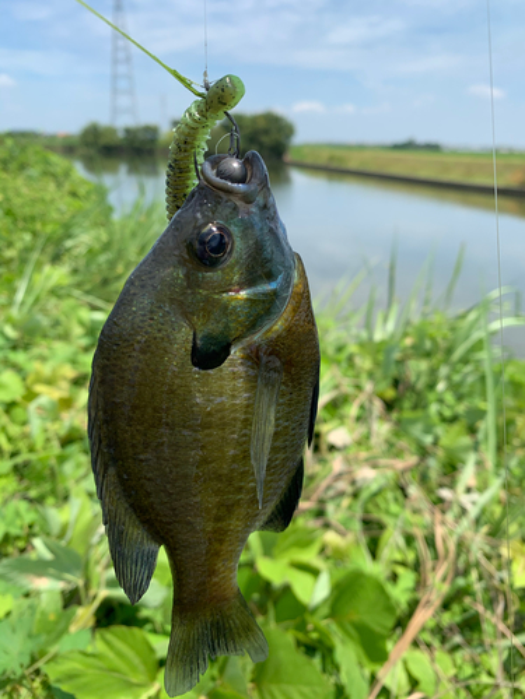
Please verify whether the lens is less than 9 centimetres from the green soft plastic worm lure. no
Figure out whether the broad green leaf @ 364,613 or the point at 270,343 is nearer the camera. point at 270,343
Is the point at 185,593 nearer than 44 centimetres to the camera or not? yes
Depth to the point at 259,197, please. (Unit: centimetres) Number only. 21.1
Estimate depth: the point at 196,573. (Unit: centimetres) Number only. 22.4
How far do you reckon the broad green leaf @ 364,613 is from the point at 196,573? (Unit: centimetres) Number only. 24.1
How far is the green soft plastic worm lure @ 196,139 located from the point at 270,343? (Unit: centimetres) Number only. 6.7
